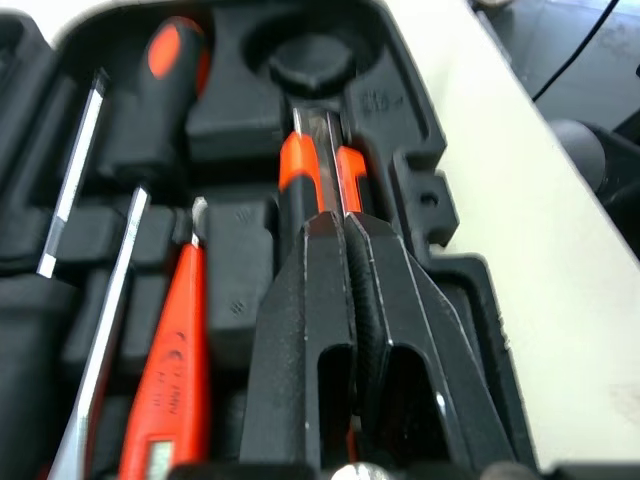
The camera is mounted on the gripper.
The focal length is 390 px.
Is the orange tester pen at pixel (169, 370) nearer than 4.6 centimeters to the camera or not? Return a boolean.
False

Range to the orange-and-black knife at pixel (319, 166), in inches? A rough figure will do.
About 5 inches

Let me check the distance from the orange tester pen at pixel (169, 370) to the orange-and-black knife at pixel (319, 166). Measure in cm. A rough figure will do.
About 7 centimeters

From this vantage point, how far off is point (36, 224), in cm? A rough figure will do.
About 12 centimeters

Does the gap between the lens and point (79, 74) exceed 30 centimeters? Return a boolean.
False

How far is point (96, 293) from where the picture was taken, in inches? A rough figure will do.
About 4 inches

